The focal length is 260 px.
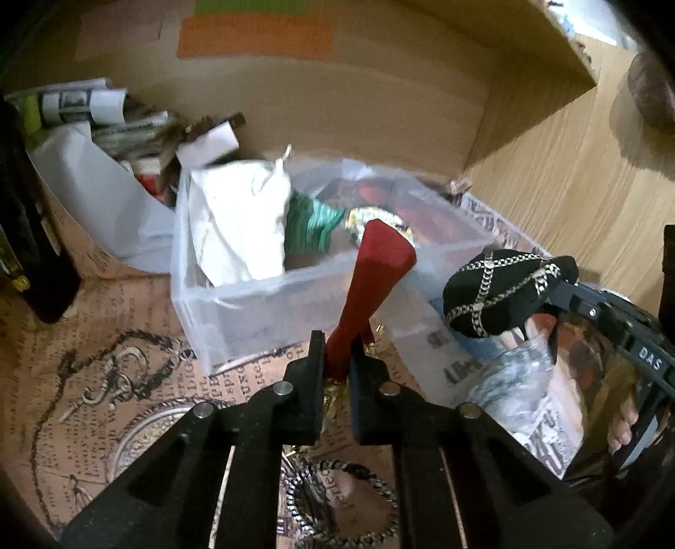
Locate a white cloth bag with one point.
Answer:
(241, 220)

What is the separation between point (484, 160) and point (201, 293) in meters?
0.509

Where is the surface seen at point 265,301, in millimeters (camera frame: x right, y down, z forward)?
(-37, 15, 128)

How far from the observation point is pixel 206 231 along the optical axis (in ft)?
0.595

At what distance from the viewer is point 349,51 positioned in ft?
0.866

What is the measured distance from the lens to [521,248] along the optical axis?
1.191 feet

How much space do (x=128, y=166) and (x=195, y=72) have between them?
0.528 feet

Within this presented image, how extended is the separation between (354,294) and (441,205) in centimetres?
21.2

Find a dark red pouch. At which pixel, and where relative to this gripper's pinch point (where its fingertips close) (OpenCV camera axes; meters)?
(376, 279), offset (0.015, -0.032, -0.034)

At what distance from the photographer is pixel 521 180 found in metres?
0.340

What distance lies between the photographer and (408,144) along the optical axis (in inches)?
15.77

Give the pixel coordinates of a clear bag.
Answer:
[515, 380]

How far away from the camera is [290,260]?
0.239m

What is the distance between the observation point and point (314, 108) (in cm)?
31.7

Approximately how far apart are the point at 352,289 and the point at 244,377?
109 millimetres

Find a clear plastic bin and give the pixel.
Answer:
[236,308]

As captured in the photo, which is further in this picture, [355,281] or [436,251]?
[436,251]

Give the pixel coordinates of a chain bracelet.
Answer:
(342,503)

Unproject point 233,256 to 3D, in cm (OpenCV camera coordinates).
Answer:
(-7.6, -1.2, 17.9)

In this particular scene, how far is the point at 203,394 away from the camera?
13.7 centimetres

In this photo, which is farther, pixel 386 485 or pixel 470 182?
pixel 470 182

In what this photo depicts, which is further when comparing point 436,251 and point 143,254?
point 143,254
